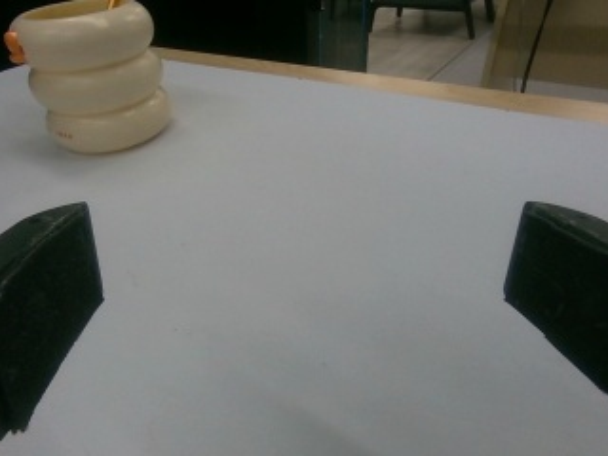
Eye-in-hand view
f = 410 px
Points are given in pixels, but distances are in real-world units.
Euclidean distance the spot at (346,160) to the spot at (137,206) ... 146 millimetres
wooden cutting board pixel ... not in the image
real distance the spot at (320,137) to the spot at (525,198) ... 150 millimetres
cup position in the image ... (94,76)
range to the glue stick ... no glue stick visible
